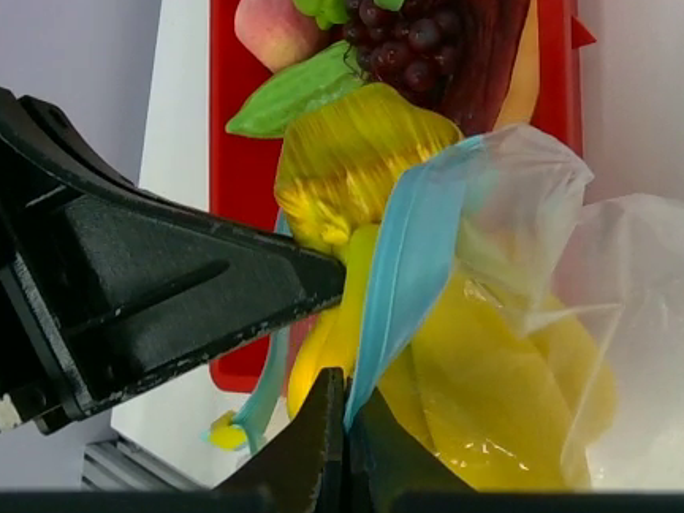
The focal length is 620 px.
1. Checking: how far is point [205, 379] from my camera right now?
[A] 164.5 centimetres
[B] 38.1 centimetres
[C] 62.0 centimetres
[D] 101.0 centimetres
[C]
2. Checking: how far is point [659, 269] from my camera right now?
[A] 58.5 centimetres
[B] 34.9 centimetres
[B]
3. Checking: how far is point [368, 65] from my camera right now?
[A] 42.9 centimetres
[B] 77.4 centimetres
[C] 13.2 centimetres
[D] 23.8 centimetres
[A]
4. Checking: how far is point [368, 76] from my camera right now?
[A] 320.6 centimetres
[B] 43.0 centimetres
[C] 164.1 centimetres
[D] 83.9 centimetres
[B]
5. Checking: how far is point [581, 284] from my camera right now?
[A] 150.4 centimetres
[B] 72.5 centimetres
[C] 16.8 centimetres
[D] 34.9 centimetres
[D]
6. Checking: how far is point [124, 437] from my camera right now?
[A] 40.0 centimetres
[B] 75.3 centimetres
[B]
